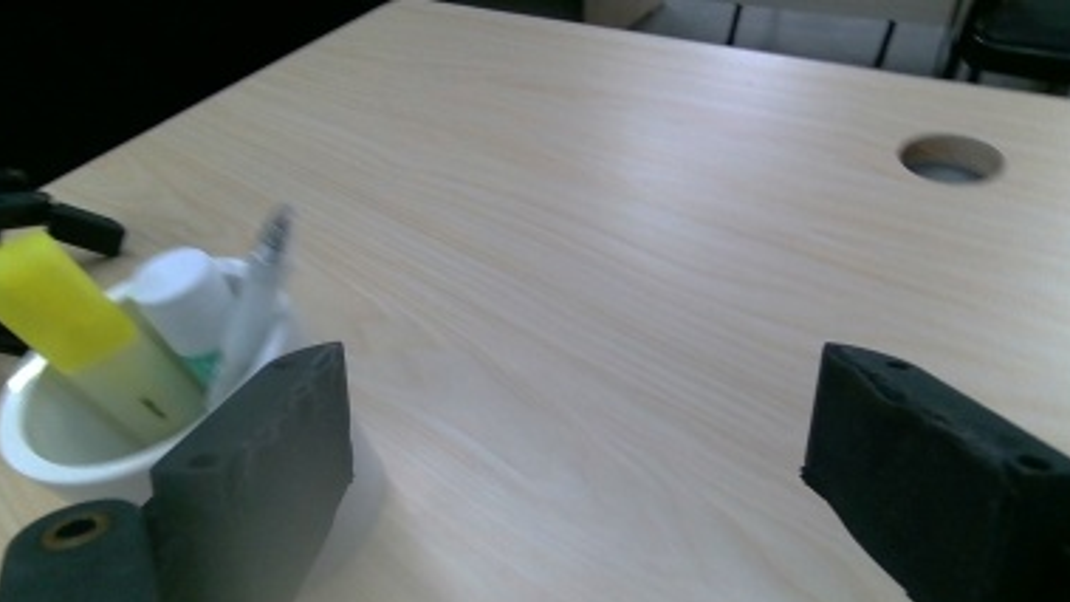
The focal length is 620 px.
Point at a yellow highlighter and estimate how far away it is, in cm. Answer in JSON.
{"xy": [23, 281], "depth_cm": 16.6}
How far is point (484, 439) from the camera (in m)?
0.26
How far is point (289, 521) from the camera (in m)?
0.07
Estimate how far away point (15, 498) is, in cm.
27.5
